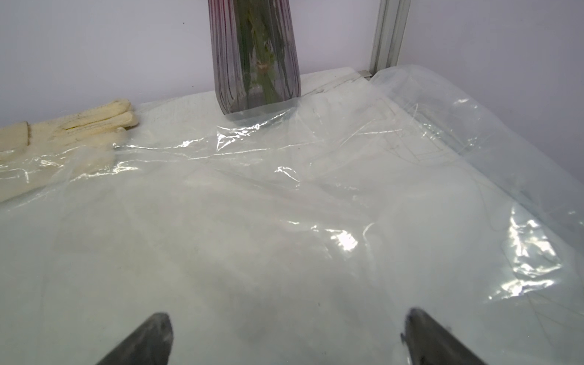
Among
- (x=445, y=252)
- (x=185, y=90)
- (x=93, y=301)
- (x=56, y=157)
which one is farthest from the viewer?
(x=185, y=90)

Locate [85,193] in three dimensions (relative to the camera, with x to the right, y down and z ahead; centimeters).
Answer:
(-20.0, 1.0, 23.4)

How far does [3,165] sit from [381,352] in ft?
1.28

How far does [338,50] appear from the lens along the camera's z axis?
42.4cm

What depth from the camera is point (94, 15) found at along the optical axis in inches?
12.17

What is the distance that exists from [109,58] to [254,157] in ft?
0.86

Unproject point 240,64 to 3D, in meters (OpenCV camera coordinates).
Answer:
(-0.059, -0.125, 0.284)

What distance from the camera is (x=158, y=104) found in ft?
1.19

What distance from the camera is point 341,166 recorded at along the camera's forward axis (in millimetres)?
256

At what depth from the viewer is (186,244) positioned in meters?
0.19

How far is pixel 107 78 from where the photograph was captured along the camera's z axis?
13.80 inches

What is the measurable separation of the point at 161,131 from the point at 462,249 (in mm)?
335

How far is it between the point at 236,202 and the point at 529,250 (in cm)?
23.3

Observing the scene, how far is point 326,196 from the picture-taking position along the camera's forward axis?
8.97 inches

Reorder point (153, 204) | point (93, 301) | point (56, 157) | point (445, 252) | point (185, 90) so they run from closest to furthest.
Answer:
point (93, 301) < point (445, 252) < point (153, 204) < point (56, 157) < point (185, 90)

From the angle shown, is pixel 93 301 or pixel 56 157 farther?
pixel 56 157

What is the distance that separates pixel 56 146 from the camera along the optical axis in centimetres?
27.6

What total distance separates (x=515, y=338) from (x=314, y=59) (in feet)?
1.30

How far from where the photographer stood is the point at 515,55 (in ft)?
0.84

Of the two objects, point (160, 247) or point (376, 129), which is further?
point (376, 129)

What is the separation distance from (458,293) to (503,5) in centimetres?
27.0

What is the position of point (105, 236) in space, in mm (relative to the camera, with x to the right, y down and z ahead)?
(-153, 41, 199)

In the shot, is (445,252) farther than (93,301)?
Yes
